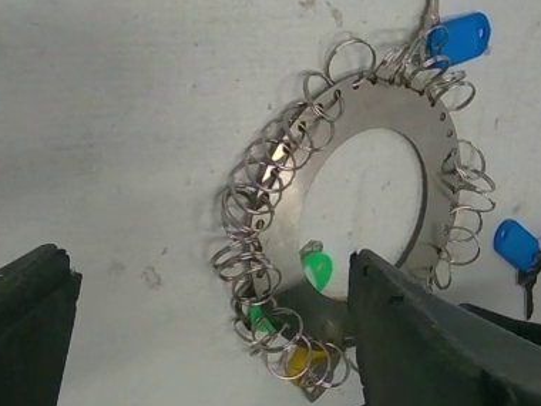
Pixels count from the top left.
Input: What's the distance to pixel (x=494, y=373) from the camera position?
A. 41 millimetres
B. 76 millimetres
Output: B. 76 millimetres
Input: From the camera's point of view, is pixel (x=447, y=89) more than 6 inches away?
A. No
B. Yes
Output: B. Yes
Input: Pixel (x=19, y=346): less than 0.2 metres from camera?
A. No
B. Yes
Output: B. Yes
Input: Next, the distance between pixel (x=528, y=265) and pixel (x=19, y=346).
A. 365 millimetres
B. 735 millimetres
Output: A. 365 millimetres
